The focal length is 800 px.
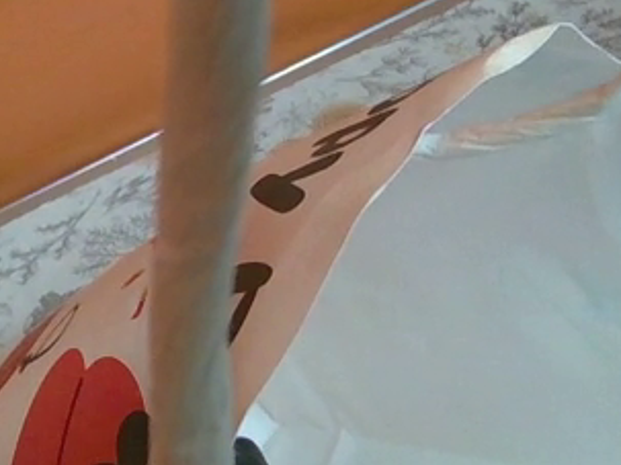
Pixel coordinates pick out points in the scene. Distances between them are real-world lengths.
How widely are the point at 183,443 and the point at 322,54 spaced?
52.7 cm

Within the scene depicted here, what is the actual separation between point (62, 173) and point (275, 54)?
183 mm

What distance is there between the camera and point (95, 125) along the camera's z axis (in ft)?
1.839

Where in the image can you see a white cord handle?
(210, 224)

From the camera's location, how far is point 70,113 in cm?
54.5

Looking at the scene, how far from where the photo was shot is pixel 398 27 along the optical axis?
589 mm

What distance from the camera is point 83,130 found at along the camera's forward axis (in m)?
0.558

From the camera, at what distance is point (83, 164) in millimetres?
571

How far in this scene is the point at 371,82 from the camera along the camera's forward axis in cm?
54.7

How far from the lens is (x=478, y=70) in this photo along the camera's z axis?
0.415ft

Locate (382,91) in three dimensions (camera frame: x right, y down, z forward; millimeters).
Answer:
(46, -94, 539)

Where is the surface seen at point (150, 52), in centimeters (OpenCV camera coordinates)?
(-11.2, -12.7, 54.9)

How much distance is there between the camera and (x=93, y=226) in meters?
0.498

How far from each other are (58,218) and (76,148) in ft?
0.245

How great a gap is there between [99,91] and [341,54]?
17.5 centimetres
